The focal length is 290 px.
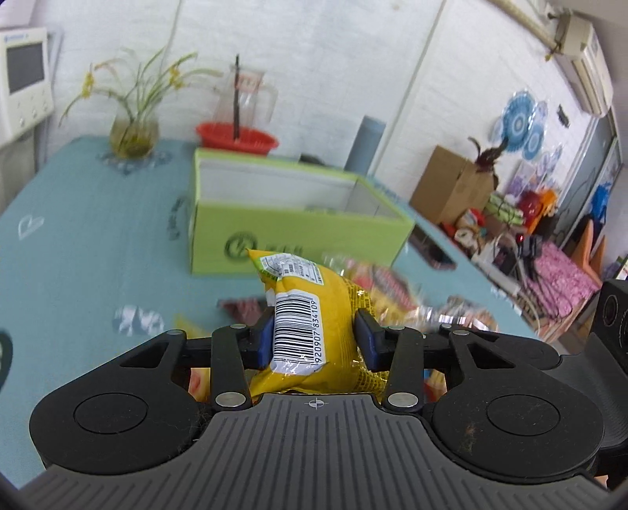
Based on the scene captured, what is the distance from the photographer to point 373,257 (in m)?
0.40

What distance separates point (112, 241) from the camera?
29.0 cm

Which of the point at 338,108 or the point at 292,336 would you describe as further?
the point at 338,108

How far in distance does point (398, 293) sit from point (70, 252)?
1.232ft

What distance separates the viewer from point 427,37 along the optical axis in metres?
0.68

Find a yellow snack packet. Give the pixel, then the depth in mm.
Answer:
[310, 314], 130 mm

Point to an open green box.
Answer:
(290, 220)

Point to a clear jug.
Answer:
[245,94]

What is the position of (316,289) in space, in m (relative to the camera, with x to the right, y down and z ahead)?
(-0.002, 0.022, 0.145)

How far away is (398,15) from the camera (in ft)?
2.00

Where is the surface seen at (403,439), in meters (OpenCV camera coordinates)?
(0.017, 0.039, 0.047)

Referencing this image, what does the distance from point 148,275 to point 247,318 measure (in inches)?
5.03

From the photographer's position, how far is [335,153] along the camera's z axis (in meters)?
0.83

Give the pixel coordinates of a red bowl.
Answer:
(237, 137)

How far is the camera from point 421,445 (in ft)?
0.15

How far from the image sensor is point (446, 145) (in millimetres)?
967

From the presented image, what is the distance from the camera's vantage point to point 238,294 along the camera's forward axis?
11.90 inches

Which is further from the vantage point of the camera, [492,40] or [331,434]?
[492,40]

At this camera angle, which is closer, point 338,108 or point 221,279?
point 221,279

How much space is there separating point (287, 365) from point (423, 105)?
942 millimetres

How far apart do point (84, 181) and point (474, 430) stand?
0.55 metres
